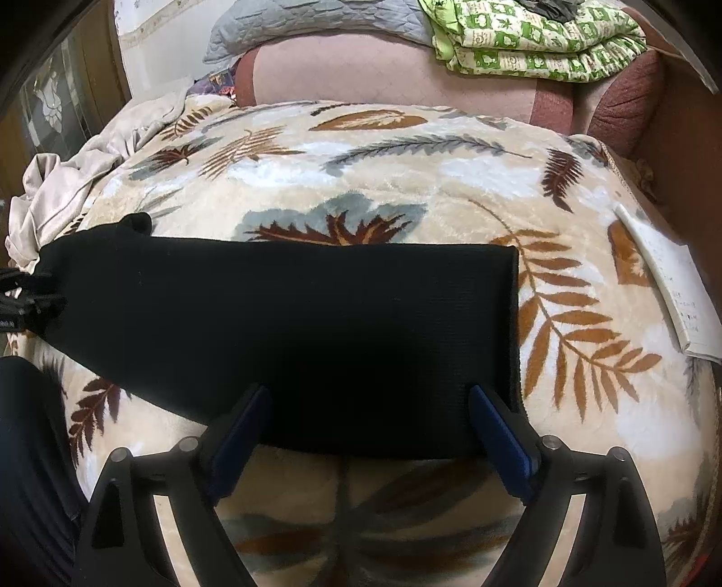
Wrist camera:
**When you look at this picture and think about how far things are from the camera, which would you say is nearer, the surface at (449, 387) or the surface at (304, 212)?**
surface at (449, 387)

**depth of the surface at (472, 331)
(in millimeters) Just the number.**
121

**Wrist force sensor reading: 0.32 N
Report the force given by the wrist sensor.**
The wrist sensor reads 0.32 N.

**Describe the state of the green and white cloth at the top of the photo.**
It is folded up in layers.

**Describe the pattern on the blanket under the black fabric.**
It has brown and grey leaves on a cream background.

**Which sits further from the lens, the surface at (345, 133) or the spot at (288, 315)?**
surface at (345, 133)

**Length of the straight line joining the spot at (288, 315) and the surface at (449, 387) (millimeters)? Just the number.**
81

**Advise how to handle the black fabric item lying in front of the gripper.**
Pinch it gently by an edge and lift slowly so it doesn't bunch up or drag the blanket along.

